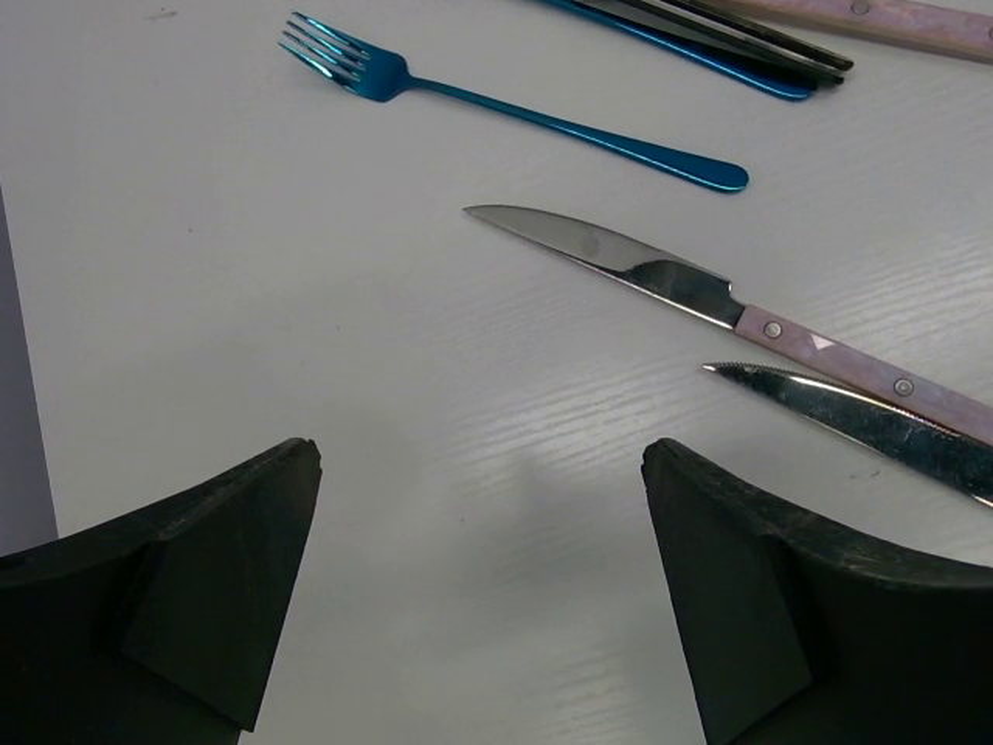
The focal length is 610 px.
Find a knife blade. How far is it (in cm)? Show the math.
Location: (936, 450)
Endpoints: (847, 438), (867, 396)
Span in the image = sqrt((867 - 847)**2 + (438 - 396)**2) = 47 px
Real span ~ 1.6 cm
Depth = focal length * real span / span in the image = 610 * 1.6 / 47 = 20.8 cm
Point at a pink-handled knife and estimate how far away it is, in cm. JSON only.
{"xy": [922, 27], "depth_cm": 21.7}
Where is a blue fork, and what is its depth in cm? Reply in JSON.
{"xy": [363, 69], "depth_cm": 27.6}
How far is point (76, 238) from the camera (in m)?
0.317
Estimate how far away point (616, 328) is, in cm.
23.9
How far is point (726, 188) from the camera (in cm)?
23.3
